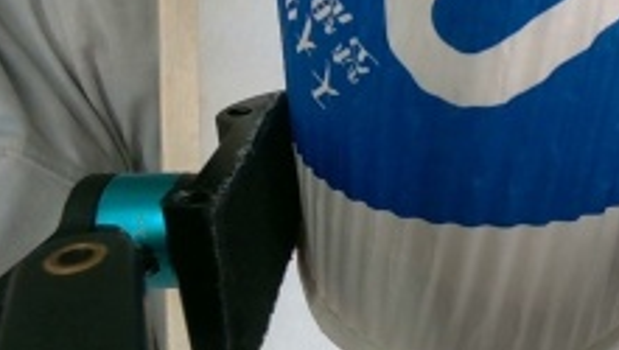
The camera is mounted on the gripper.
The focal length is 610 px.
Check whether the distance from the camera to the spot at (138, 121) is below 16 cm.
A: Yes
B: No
B
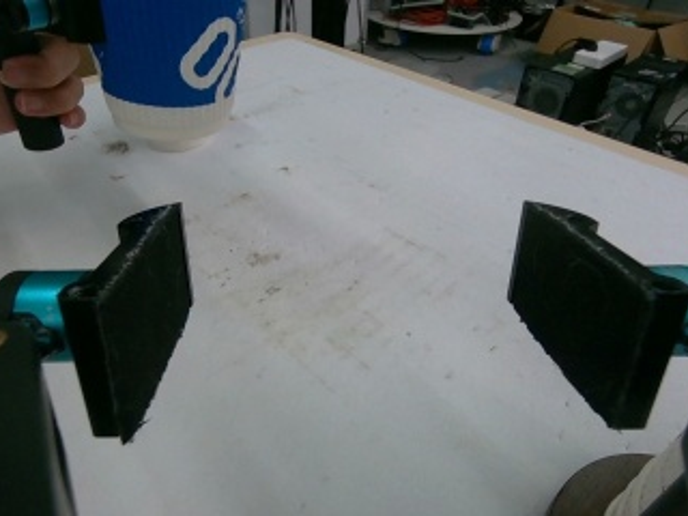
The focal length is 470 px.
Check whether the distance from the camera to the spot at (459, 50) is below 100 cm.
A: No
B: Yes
A
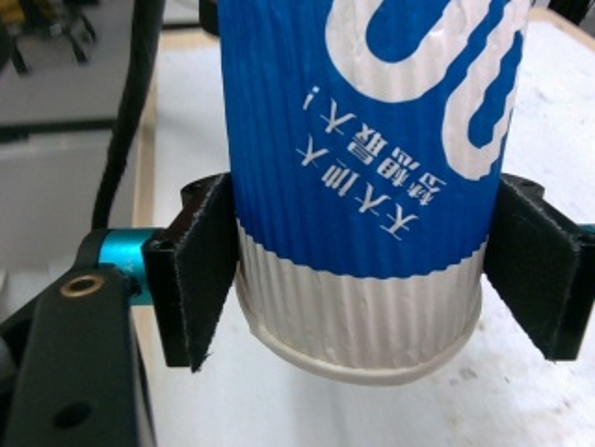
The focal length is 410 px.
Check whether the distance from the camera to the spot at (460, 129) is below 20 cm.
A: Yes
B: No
A
